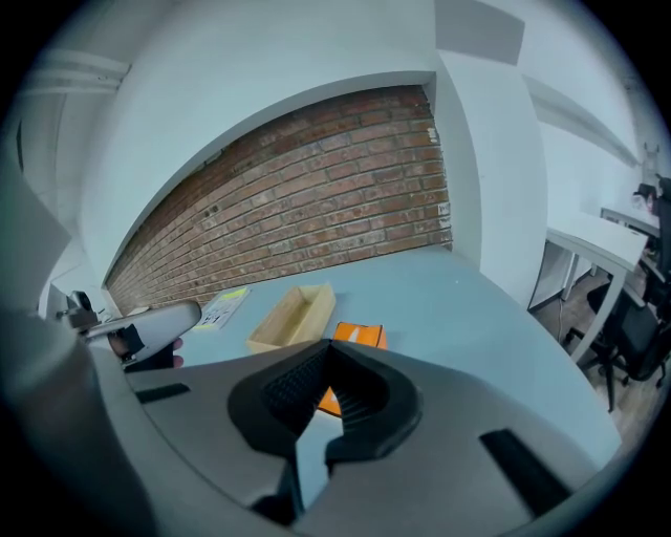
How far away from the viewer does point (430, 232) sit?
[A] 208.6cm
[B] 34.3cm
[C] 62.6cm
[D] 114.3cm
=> C
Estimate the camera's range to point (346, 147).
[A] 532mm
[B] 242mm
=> A
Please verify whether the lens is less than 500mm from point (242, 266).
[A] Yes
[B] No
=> B
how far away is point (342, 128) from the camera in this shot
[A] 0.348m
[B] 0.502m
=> B
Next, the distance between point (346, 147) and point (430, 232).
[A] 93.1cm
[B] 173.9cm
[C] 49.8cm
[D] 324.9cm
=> C
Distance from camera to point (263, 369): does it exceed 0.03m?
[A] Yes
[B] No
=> A
